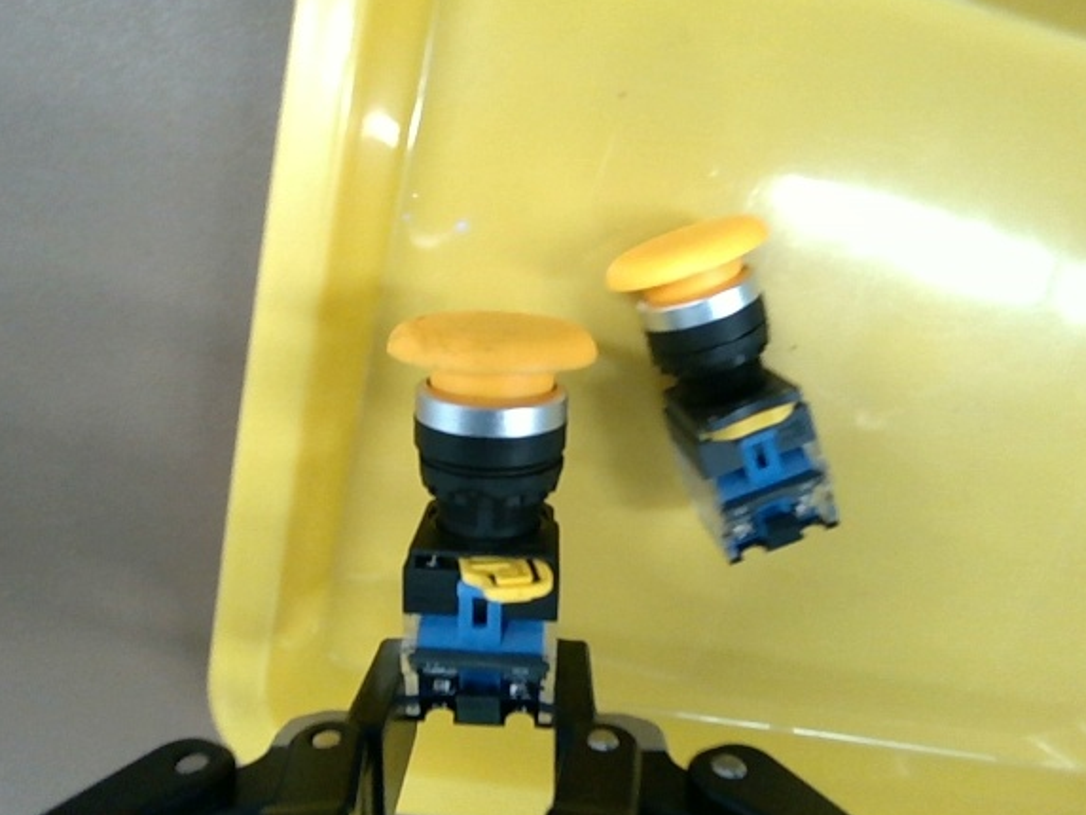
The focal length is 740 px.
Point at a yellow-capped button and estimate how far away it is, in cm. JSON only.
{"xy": [482, 357], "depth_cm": 13.0}
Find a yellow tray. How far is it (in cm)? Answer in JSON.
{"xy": [499, 122], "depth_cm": 18.0}
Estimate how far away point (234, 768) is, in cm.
11.3
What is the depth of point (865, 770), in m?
0.240
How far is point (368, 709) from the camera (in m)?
0.129
